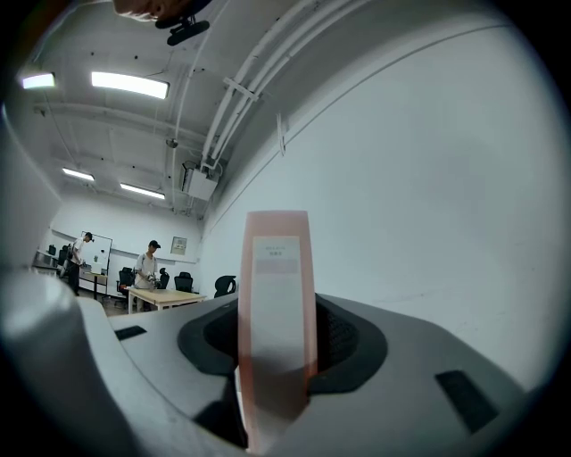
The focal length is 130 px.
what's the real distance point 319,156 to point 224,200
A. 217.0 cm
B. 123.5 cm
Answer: A. 217.0 cm
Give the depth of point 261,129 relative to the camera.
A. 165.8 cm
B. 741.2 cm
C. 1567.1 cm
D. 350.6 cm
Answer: A. 165.8 cm
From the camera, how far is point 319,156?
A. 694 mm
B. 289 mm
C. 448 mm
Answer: A. 694 mm
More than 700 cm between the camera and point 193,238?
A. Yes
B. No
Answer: B. No
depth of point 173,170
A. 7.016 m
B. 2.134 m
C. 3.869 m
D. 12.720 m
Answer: B. 2.134 m
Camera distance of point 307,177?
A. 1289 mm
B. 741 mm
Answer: B. 741 mm
